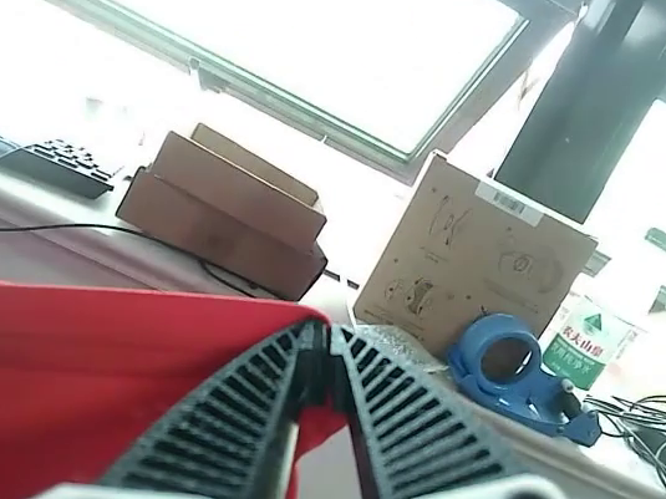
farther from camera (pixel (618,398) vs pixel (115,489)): Pixel (618,398)
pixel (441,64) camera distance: 53.6 centimetres
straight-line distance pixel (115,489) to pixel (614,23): 49.9 centimetres
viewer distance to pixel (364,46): 53.4 centimetres
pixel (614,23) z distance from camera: 44.9 centimetres
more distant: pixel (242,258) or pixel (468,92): Pixel (468,92)
